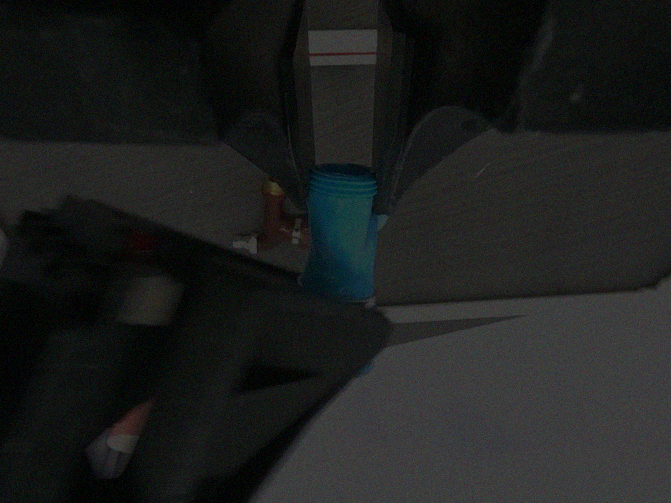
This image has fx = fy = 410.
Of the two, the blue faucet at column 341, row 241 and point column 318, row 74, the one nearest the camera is the blue faucet at column 341, row 241.
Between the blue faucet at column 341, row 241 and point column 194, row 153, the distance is 12.2 inches.
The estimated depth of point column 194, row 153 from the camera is 15.6 inches.
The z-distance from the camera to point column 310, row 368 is 4.5 inches.
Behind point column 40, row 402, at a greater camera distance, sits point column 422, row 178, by 14.7 inches.
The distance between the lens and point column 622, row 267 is 23.0 inches.
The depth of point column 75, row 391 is 2.8 inches.
